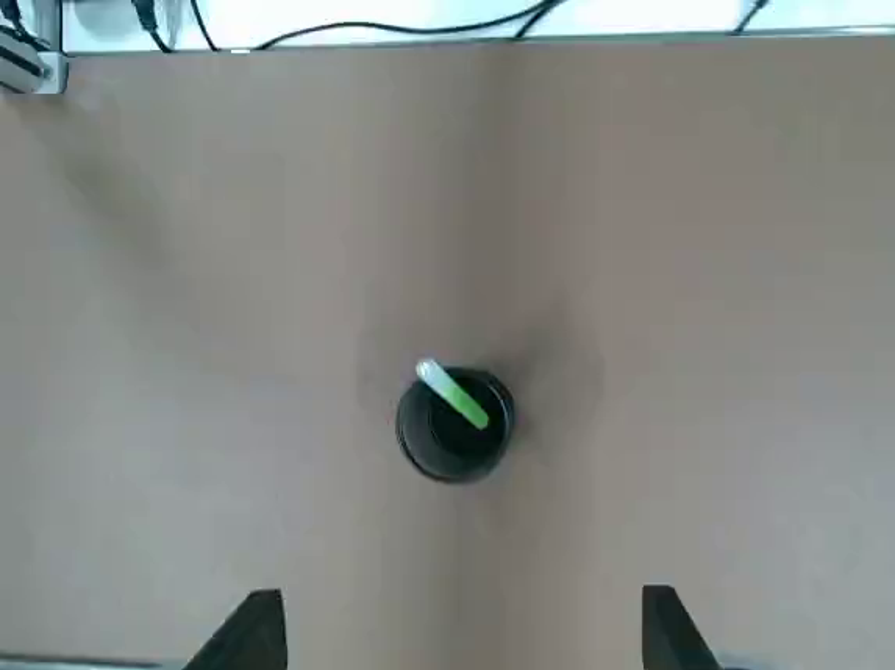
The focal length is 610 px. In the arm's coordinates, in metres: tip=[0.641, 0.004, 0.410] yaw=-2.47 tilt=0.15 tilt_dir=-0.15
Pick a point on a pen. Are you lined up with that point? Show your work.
Pen: pixel (450, 395)
Spot straight below the gripper: (540, 435)
Gap right in the image ≈ -0.063 m
Gap up in the image ≈ 0.040 m
Image right, in the arm's axes = (cos(yaw), sin(yaw)) = (cos(-2.47), sin(-2.47)) = (-0.783, -0.622)
Image up, in the arm's axes = (-sin(yaw), cos(yaw)) = (0.622, -0.783)
Move = gap right · image right + gap up · image up = -0.063 · (-0.783, -0.622) + 0.040 · (0.622, -0.783) = (0.074, 0.008) m
Goal = tip + move = (0.641, 0.004) + (0.074, 0.008) = (0.715, 0.012) m
Length of the move = √(0.074² + 0.008²) = 0.074 m
Lined up (within 0.02 m)? 0.074 ≥ 0.02, so no
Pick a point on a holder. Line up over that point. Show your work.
Holder: pixel (455, 427)
Spot straight below the gripper: (540, 435)
Gap right in the image ≈ -0.074 m
Gap up in the image ≈ 0.009 m
Image right, in the arm's axes = (cos(yaw), sin(yaw)) = (cos(-2.47), sin(-2.47)) = (-0.783, -0.622)
Image up, in the arm's axes = (-sin(yaw), cos(yaw)) = (0.622, -0.783)
Move = gap right · image right + gap up · image up = -0.074 · (-0.783, -0.622) + 0.009 · (0.622, -0.783) = (0.064, 0.039) m
Goal = tip + move = (0.641, 0.004) + (0.064, 0.039) = (0.705, 0.043) m
Length of the move = √(0.064² + 0.039²) = 0.075 m
Already lined up (within 0.02 m)? 0.075 ≥ 0.02, so no
